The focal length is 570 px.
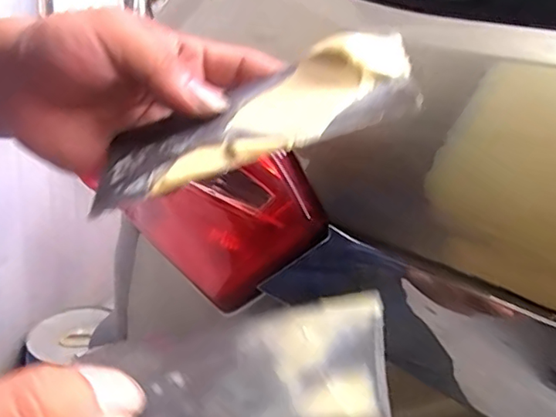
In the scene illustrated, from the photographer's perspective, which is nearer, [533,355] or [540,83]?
[540,83]

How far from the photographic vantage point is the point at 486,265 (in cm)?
25.9

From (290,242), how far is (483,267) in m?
0.11

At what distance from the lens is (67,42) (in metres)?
0.24

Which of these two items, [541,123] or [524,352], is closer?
[541,123]

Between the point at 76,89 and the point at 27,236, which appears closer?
the point at 76,89

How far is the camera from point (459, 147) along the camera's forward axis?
0.27 metres

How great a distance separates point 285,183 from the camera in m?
0.33

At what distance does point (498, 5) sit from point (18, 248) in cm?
129.9

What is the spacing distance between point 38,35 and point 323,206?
165 mm

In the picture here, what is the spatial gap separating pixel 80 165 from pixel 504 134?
19.4 centimetres

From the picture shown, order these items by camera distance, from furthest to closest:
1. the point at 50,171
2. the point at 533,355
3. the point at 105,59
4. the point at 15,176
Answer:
the point at 50,171
the point at 15,176
the point at 533,355
the point at 105,59

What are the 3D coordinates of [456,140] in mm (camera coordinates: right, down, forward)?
(82, -31, 266)

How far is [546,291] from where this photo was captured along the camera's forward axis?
247 mm

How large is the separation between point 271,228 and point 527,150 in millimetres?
148

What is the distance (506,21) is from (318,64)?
0.11m

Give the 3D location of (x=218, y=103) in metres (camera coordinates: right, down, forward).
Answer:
(-0.026, -0.046, 0.247)

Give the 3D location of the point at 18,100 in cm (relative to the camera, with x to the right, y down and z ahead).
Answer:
(-12.0, -5.0, 25.9)

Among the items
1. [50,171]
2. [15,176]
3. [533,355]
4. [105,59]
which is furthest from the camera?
[50,171]

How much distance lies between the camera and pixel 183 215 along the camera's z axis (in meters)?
0.56

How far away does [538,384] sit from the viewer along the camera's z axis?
34.1 centimetres

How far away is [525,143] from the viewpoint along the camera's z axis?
249 millimetres

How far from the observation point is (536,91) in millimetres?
253
